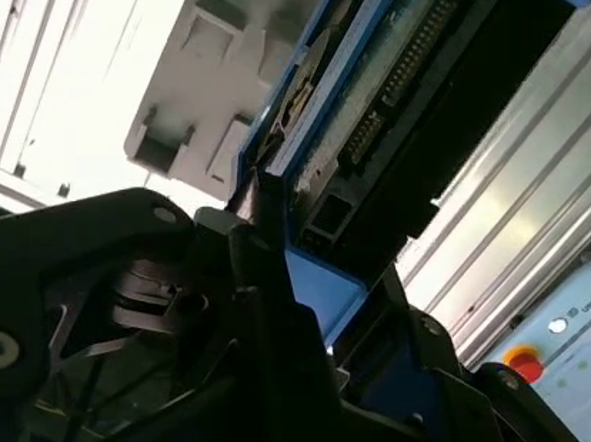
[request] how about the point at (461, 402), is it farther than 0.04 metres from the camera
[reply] Yes.
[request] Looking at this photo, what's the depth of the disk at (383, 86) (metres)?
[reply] 0.123 metres.
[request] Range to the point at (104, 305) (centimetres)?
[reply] 10.2 centimetres.
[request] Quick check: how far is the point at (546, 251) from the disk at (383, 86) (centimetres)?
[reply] 47.7 centimetres.
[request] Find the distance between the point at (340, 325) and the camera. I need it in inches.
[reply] 4.9 inches.
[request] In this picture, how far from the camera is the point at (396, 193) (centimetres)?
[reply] 12.5 centimetres.
